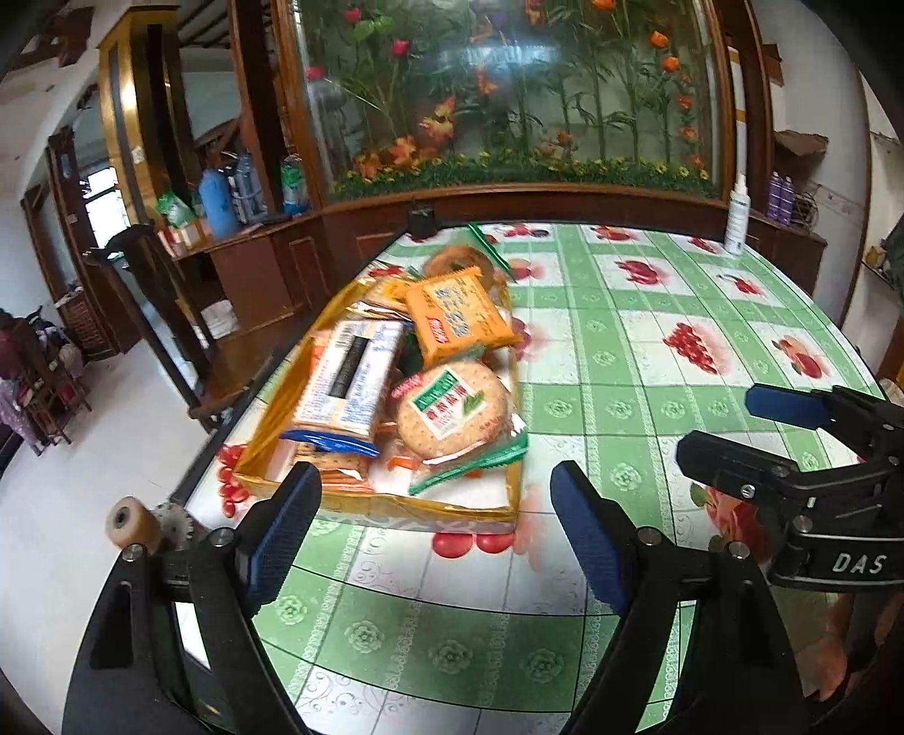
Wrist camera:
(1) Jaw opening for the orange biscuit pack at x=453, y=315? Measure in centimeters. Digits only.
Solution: 6.8
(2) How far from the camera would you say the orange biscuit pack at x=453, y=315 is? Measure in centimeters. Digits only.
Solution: 27.6
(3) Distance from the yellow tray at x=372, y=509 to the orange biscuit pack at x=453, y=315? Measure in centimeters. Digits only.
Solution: 16.0
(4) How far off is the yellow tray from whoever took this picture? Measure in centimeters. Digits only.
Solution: 19.0
